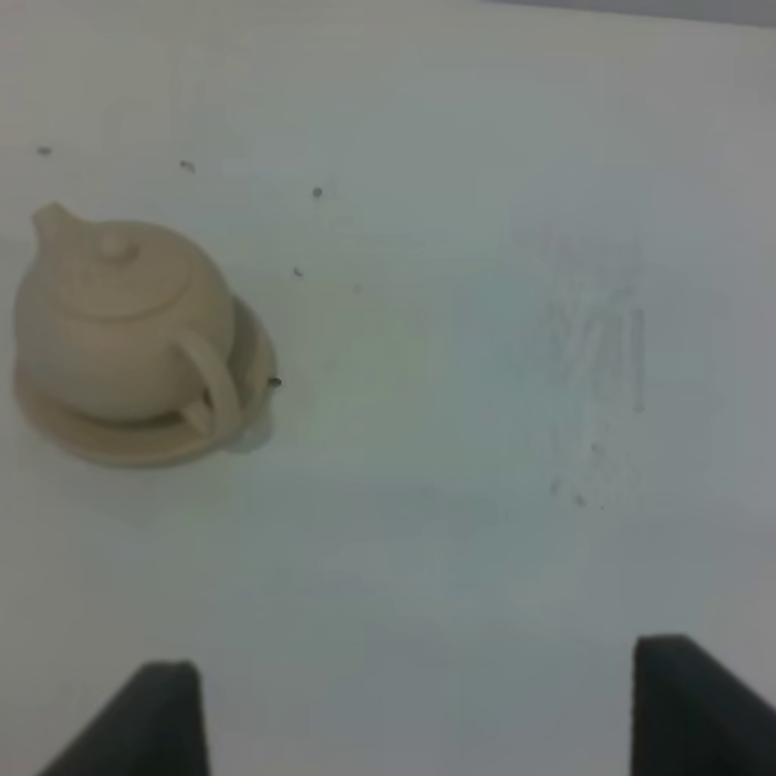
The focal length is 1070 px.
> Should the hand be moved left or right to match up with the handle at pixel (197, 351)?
left
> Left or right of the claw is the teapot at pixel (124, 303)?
left
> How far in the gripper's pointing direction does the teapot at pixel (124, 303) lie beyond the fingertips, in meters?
about 0.295 m
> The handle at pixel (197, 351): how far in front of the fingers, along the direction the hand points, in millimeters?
about 293 mm
